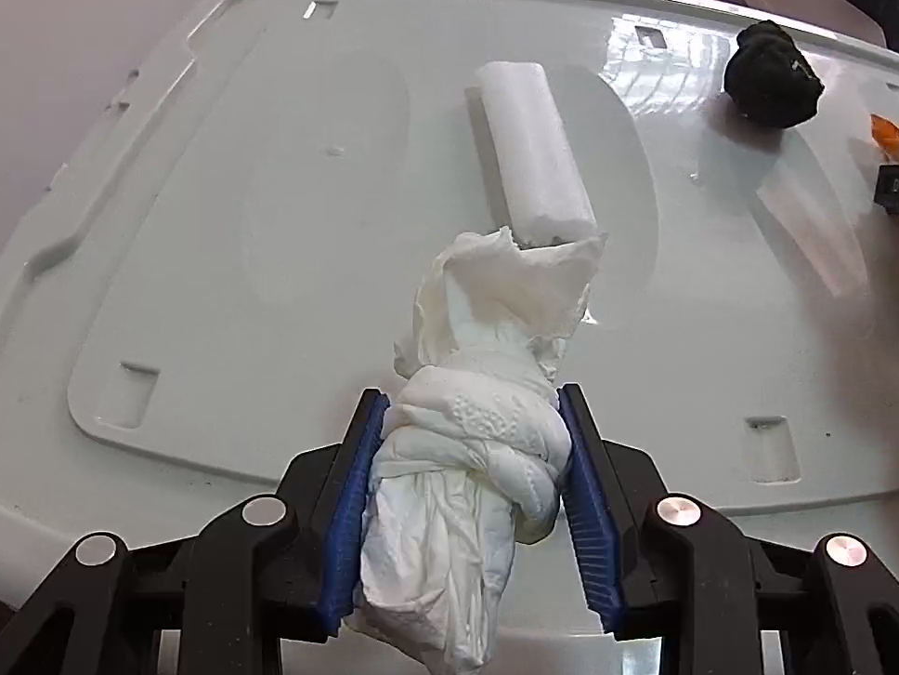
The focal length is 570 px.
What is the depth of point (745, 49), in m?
0.273
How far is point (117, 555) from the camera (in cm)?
6.0
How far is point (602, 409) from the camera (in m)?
0.182
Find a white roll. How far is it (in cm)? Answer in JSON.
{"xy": [536, 158], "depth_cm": 24.3}
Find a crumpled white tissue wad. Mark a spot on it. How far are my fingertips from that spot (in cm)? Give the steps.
Where the fingertips would meet: at (470, 417), depth ≈ 13.1 cm
Crumpled white tissue wad: at (471, 409), depth ≈ 9.5 cm
Ahead = object depth - fingertip depth = 9.5 - 13.1 = -3.6 cm
Right of the fingertips ≈ 0.0 cm
Down from the fingertips ≈ -1.1 cm
Straight-line distance = √(ahead² + right² + down²) = √((-3.6)² + 0.0² + (-1.1)²) = 3.8 cm
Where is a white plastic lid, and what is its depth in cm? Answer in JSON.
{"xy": [174, 242], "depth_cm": 21.9}
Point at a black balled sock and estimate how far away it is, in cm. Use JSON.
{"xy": [773, 88], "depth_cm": 25.0}
